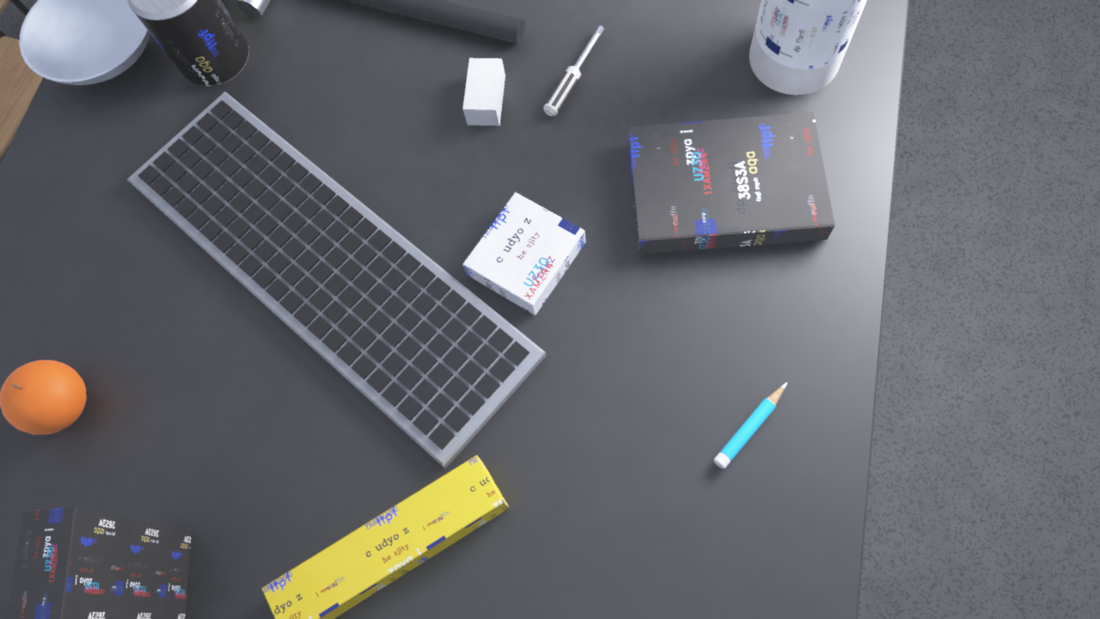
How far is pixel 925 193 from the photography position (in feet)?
5.049

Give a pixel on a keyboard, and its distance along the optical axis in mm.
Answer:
(339, 277), 757 mm

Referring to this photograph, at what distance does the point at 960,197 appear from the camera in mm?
1531

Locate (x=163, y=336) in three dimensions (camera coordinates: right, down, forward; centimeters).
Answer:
(-35.6, 2.5, 76.8)

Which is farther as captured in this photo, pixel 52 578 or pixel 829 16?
pixel 829 16

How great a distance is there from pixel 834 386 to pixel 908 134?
106.1 centimetres

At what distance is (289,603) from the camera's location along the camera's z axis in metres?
0.641

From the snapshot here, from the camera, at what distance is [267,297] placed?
2.489 ft

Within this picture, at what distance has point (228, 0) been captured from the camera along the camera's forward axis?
0.903 metres

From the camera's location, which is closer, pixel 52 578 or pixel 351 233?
pixel 52 578

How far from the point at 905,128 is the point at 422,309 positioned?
3.977ft

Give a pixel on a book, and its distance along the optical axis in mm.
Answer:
[729,183], 749 mm

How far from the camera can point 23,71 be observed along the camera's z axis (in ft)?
5.858

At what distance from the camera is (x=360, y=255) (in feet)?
2.504

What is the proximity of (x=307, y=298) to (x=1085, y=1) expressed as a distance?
1.687 m

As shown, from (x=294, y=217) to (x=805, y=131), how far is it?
1.578 feet

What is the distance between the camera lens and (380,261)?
760mm

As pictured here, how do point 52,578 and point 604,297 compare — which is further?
point 604,297

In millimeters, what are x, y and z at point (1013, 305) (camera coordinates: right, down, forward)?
(809, -7, 1452)
